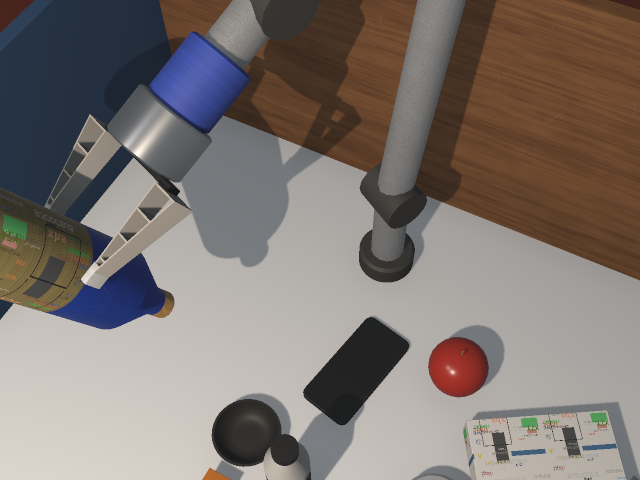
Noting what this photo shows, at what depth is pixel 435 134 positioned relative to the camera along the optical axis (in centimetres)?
108.3

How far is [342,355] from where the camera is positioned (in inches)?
41.33

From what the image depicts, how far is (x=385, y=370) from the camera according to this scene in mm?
1037

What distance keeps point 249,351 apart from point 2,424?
325 mm

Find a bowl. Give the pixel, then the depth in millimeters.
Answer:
(245, 432), 998 millimeters

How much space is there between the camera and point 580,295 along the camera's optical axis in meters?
1.10

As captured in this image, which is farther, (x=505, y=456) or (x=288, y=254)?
(x=288, y=254)

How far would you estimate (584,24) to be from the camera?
837mm

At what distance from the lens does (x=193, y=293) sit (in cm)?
111.3

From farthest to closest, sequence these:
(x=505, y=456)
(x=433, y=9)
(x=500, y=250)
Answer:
(x=500, y=250) > (x=505, y=456) > (x=433, y=9)

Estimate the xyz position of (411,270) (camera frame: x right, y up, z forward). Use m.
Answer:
(0.130, -0.043, 1.129)

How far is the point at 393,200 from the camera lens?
0.97m

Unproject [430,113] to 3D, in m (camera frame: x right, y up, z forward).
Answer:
(0.120, 0.138, 0.867)

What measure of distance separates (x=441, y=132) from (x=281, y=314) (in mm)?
330

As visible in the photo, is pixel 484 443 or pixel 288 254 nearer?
pixel 484 443

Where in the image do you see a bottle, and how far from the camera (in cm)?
(59, 265), 67.9 cm

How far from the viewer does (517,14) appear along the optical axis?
0.87 metres

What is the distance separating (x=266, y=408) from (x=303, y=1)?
20.48 inches

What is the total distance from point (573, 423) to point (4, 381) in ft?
2.39
